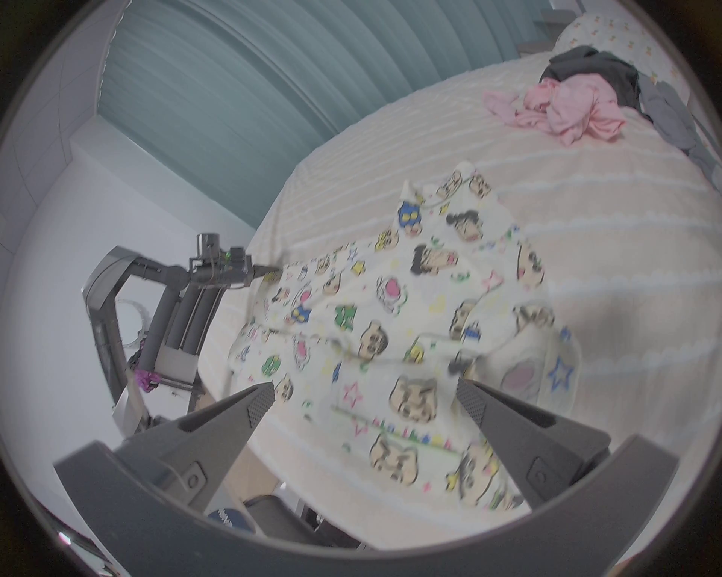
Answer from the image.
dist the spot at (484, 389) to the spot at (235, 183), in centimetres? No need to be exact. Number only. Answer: 229
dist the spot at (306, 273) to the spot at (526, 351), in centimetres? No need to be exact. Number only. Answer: 40
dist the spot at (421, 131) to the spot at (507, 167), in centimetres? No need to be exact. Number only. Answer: 33
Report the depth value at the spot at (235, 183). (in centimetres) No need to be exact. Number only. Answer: 159
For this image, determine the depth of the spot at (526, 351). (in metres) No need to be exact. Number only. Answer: 0.14
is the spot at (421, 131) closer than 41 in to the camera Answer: yes
